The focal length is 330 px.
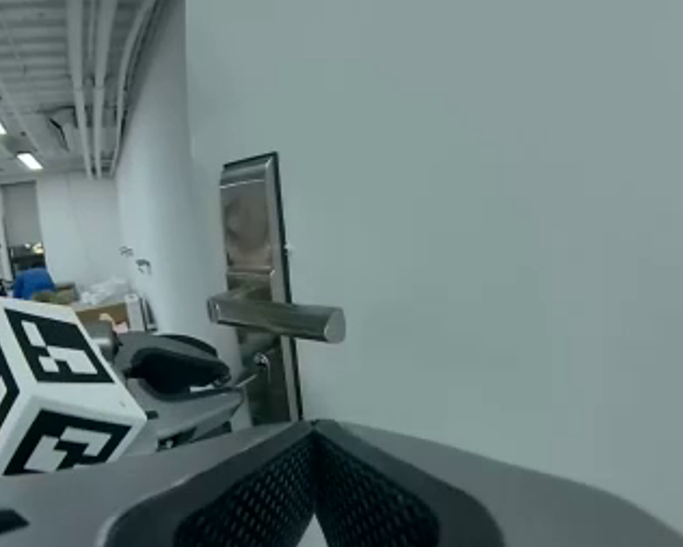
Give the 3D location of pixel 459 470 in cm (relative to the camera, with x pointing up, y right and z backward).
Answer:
(-5.0, 3.1, -7.5)

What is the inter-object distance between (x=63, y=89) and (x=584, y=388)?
12.084 feet

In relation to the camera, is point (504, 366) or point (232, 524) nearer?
point (232, 524)

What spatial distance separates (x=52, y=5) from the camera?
3.718ft

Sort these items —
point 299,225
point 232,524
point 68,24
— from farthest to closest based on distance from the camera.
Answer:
point 68,24, point 299,225, point 232,524

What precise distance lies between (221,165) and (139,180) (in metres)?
2.473

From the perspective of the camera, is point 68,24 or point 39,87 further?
point 39,87

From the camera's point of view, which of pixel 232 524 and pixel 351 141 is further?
pixel 351 141

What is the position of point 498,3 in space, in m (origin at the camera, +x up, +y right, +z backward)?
(0.161, 0.098, -0.153)

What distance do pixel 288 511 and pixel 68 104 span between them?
3923 millimetres

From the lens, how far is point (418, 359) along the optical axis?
233mm

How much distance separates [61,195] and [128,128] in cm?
221.7

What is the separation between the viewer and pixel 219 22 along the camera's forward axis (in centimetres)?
26.4

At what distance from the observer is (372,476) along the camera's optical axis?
0.078 m

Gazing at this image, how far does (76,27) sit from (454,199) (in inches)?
82.37

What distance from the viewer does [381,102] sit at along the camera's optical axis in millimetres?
206

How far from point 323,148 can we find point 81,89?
2.749 meters

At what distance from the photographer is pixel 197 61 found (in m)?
0.290

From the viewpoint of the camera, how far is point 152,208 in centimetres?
199.4

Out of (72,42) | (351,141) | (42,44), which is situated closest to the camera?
(351,141)

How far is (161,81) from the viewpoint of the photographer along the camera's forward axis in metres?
1.496

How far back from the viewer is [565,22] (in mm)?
138

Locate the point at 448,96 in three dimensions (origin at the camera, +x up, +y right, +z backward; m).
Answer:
(0.109, 0.068, -0.183)
